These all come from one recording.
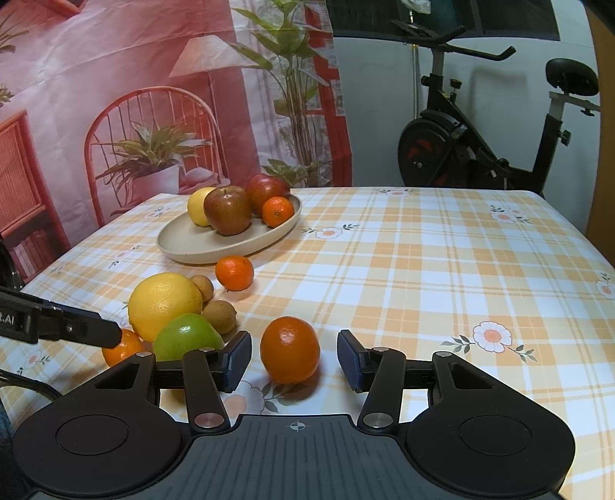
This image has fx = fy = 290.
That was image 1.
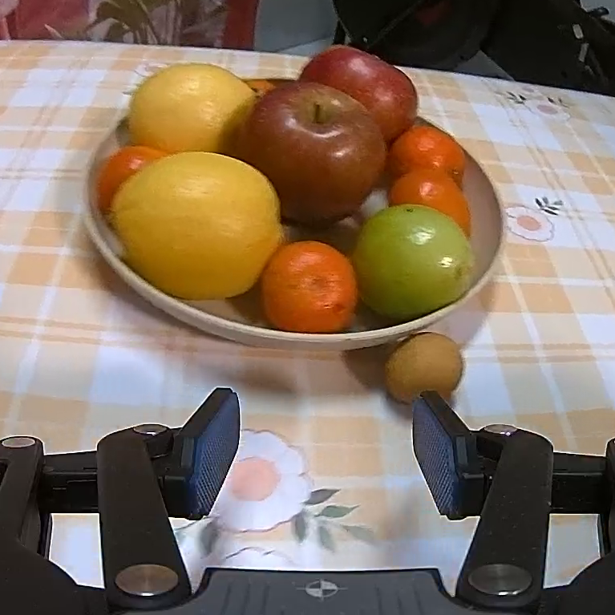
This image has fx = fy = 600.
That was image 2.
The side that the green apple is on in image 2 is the right.
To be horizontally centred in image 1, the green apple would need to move right.
